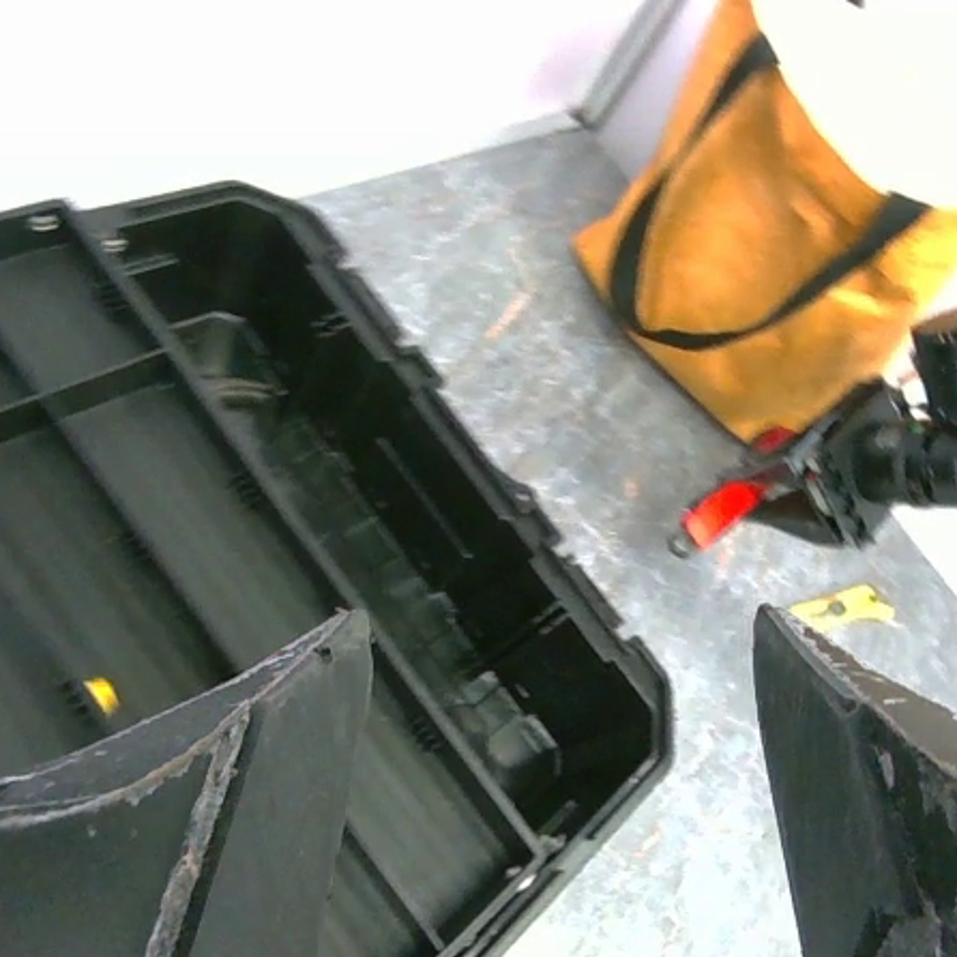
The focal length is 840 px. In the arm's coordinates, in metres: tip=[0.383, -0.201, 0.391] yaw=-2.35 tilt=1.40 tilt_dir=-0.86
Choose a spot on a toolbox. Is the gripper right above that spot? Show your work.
Toolbox: pixel (164, 445)
Where the gripper would land: (245, 869)
Offset right in the picture ≈ -0.084 m
Offset up in the picture ≈ 0.160 m
Picture right, in the arm's axes = (cos(yaw), sin(yaw)) = (cos(-2.35), sin(-2.35)) = (-0.703, -0.711)
Picture up, in the arm's axes = (-sin(yaw), cos(yaw)) = (0.711, -0.703)
Move = offset right × picture right + offset up × picture up = -0.084 × (-0.703, -0.711) + 0.160 × (0.711, -0.703) = (0.173, -0.053) m
Target = tip + move = (0.383, -0.201) + (0.173, -0.053) = (0.556, -0.254) m
Distance to move = √(0.173² + (-0.053)²) = 0.181 m
Lined up (within 0.02 m)? 0.181 ≥ 0.02, so no
